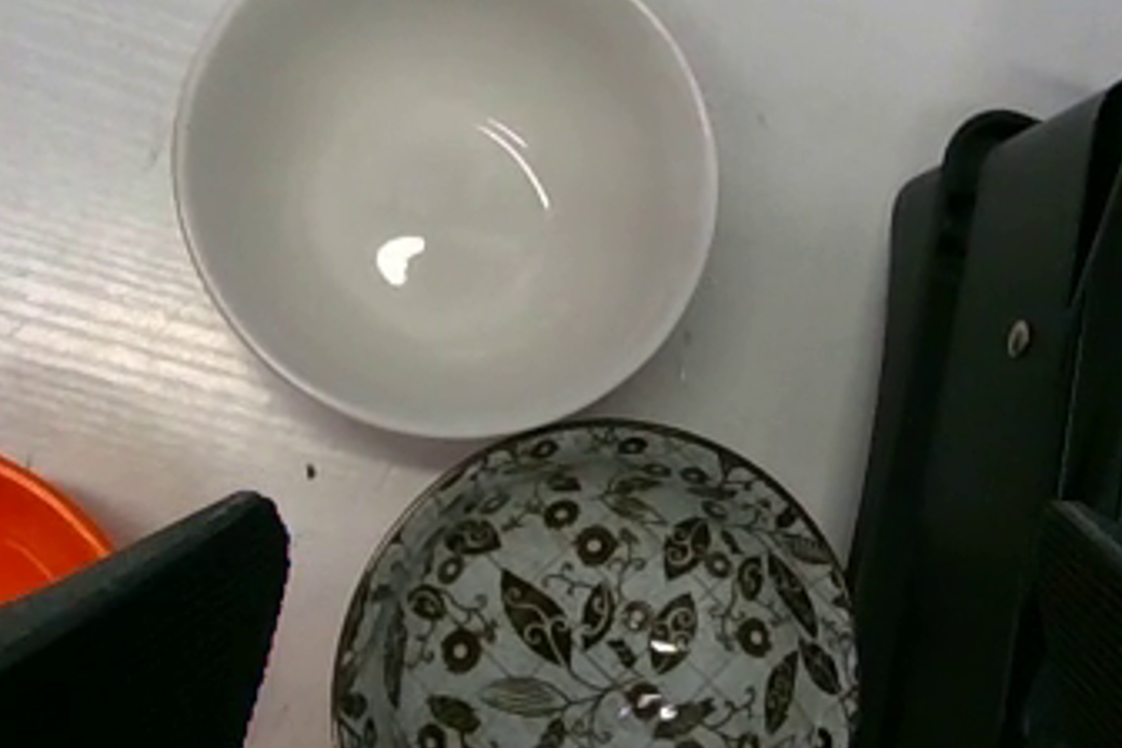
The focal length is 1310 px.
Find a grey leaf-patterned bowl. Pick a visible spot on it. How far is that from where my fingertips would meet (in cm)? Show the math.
Where the fingertips would meet: pixel (654, 524), depth ≈ 14.9 cm
Grey leaf-patterned bowl: pixel (596, 669), depth ≈ 32.9 cm
Ahead = object depth - fingertip depth = 32.9 - 14.9 = 18.0 cm
Right of the fingertips ≈ -2.2 cm
Down from the fingertips ≈ 5.8 cm
Straight-line distance = √(ahead² + right² + down²) = √(18.0² + (-2.2)² + 5.8²) = 19.0 cm
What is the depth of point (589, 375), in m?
0.297
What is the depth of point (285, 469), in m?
0.320
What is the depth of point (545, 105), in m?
0.335
